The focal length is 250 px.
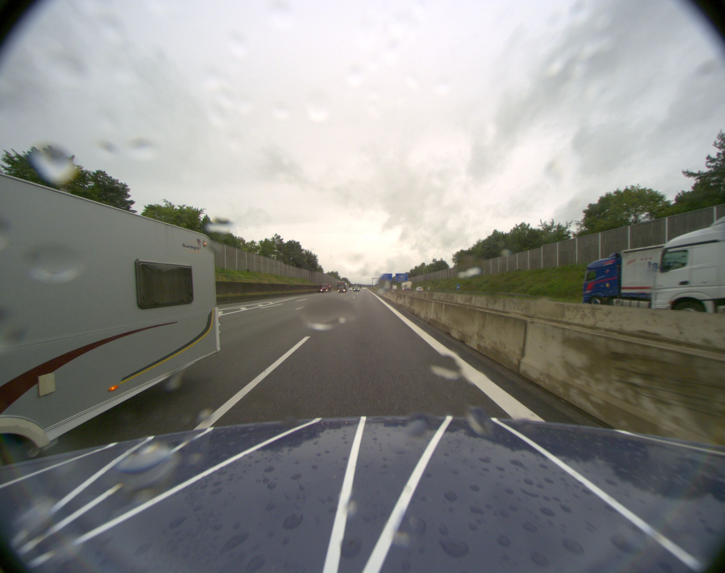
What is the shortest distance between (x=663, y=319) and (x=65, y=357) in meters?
9.96

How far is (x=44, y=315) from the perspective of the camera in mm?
2132

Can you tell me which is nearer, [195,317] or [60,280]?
[60,280]

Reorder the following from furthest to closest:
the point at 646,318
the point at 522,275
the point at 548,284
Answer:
the point at 522,275
the point at 548,284
the point at 646,318

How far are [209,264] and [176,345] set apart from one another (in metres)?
1.50

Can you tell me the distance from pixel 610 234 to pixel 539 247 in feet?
47.5

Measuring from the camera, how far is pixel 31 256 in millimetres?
2060

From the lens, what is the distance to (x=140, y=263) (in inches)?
121

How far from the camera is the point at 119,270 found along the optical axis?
9.20 feet

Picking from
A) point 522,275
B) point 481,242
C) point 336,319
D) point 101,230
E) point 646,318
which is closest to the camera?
point 101,230

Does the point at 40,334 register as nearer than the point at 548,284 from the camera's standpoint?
Yes

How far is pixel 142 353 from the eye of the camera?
3.03 metres

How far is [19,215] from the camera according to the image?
1986mm

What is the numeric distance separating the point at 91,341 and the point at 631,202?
49779 mm

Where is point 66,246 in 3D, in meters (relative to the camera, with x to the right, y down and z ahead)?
(-2.68, -0.39, 2.29)

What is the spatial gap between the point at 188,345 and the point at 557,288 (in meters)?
43.5

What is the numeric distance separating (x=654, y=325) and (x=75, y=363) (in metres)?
9.97

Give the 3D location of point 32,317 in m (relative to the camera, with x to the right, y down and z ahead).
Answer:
(-2.66, 0.22, 2.04)

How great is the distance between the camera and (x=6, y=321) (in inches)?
75.6

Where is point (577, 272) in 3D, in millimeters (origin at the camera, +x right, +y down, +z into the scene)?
(31340, -2492, 37333)

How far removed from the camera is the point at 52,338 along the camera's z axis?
2.17 m

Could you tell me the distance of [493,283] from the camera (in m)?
57.2

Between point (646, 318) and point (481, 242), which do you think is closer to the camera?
point (646, 318)
